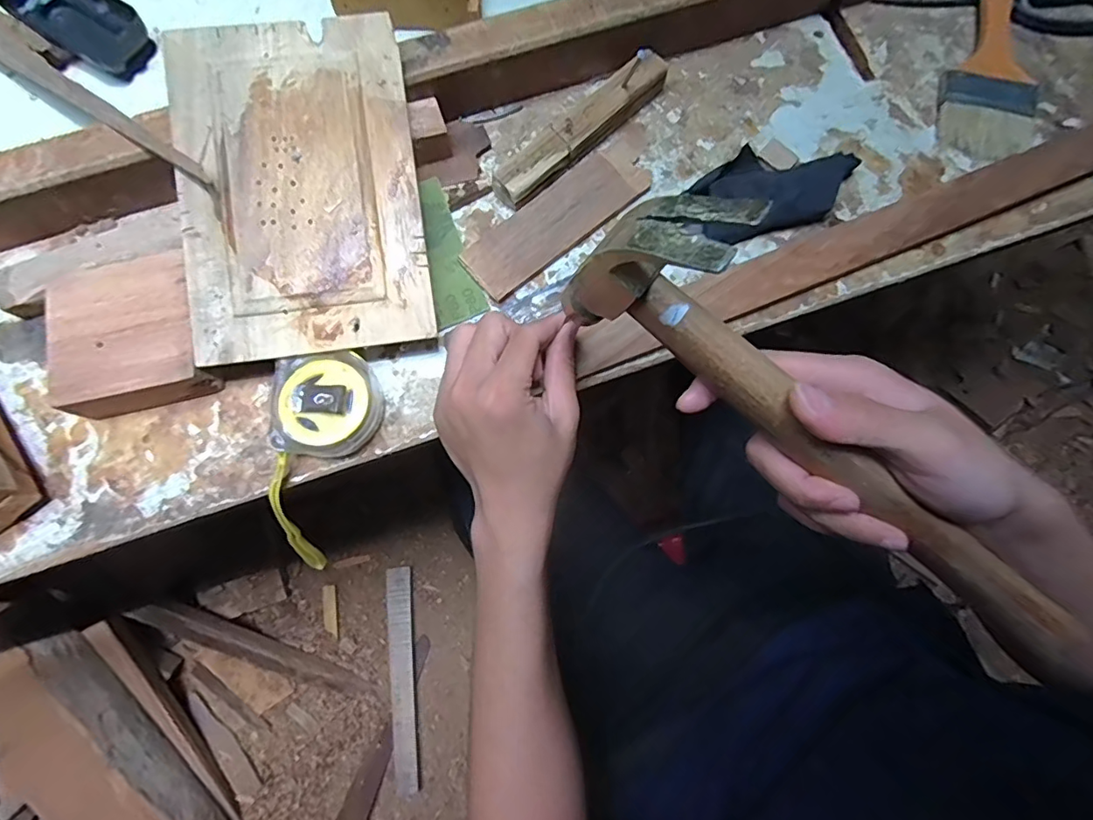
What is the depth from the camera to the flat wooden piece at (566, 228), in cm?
38.8
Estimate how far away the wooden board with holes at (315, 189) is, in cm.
34.4
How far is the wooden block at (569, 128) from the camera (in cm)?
39.5
